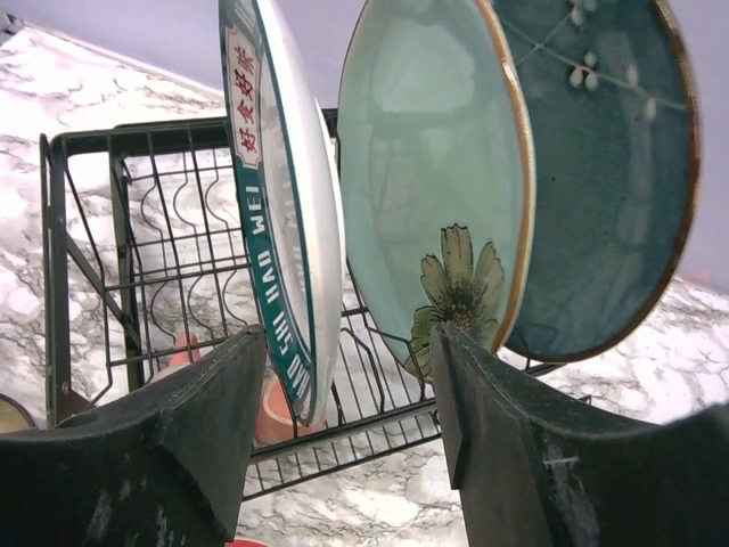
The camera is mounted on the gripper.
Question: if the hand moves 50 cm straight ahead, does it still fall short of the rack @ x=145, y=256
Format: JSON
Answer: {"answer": false}

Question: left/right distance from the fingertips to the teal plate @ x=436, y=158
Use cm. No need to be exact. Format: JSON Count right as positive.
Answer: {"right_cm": 4}

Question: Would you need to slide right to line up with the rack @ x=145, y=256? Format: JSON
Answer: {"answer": false}

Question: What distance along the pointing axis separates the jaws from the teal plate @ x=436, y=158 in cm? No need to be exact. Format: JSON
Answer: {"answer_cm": 9}

